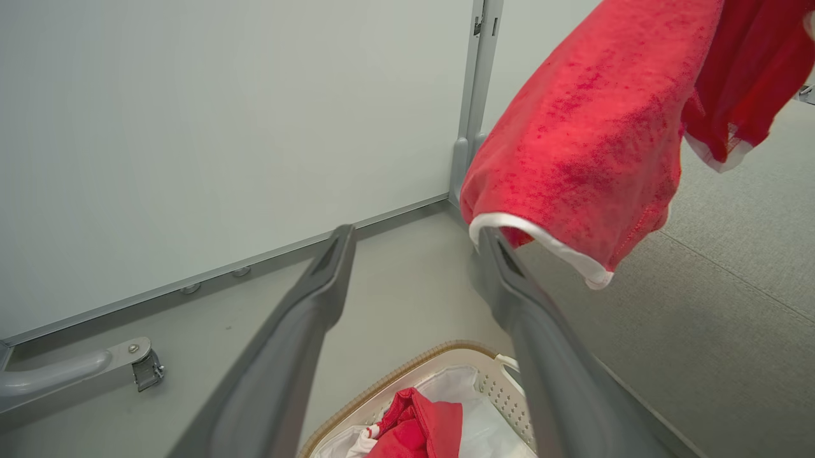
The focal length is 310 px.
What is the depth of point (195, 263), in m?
0.584
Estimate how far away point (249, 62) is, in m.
0.462
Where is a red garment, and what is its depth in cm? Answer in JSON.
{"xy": [420, 425], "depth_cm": 35.0}
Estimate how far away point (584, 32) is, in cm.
14.7
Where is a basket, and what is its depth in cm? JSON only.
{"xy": [460, 352], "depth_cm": 43.1}
